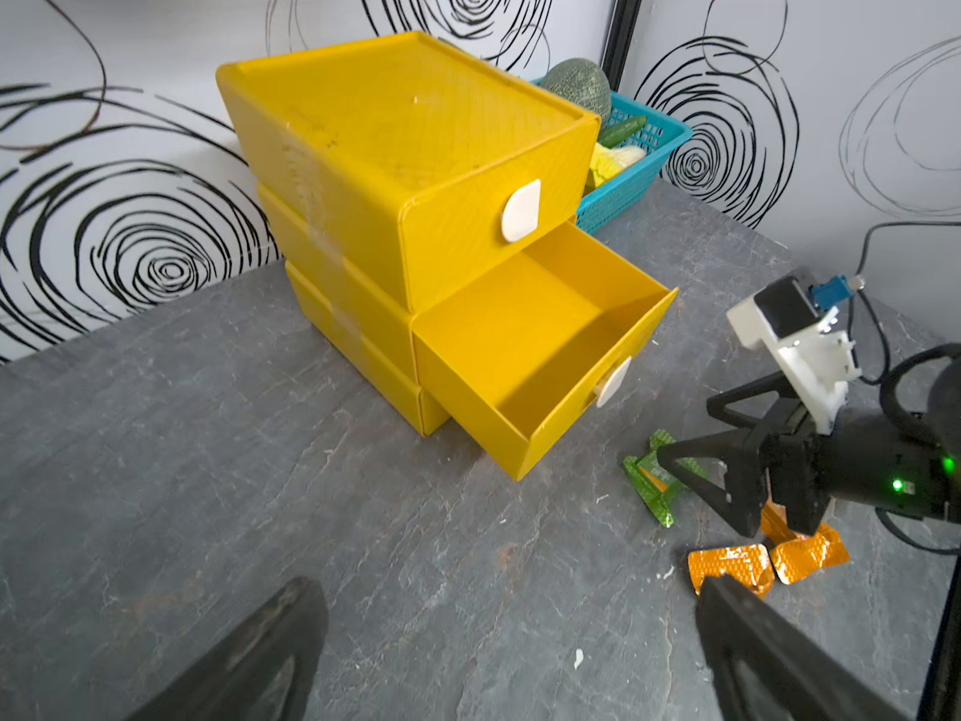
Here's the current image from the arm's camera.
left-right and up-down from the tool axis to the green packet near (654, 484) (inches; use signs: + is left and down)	(-5.0, 6.3)
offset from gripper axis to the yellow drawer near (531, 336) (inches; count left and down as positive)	(-0.8, 2.1)
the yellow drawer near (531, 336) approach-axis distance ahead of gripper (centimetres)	26.6
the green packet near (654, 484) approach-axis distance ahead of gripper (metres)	0.208
